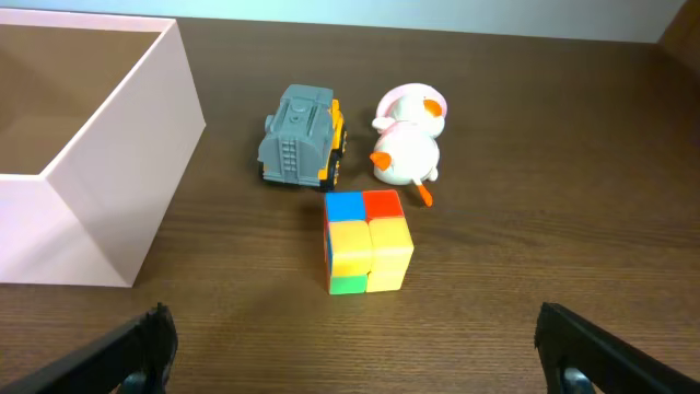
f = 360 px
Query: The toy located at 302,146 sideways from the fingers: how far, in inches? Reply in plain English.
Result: The lateral move that lines the hand up with the toy located at 302,146 is 1.3 in left.
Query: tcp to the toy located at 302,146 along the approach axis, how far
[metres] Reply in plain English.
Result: Ignoring sideways offset, the toy located at 302,146 is ahead of the fingertips along the tool axis by 0.172 m.
